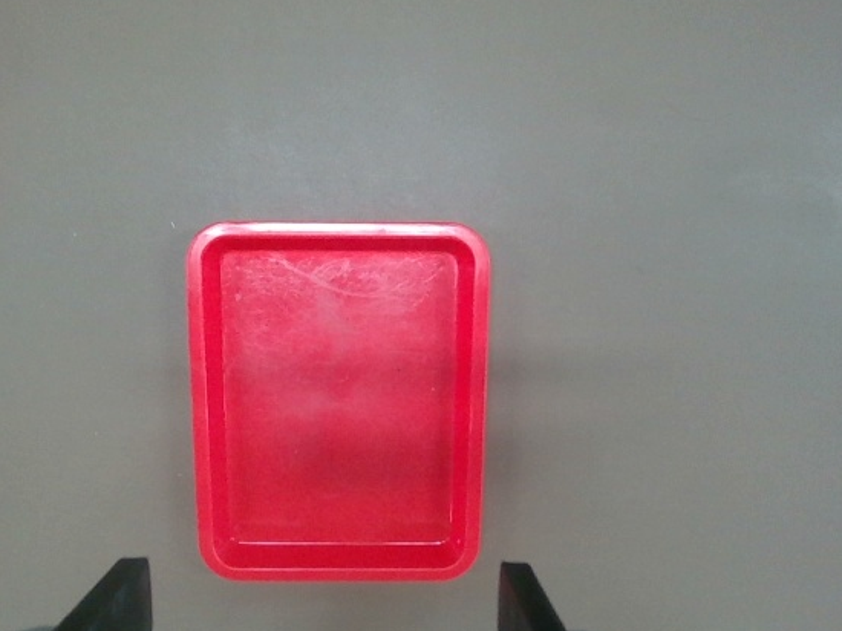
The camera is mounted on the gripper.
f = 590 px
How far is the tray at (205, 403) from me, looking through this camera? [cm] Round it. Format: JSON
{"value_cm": 54}
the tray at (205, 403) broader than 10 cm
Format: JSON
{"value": true}
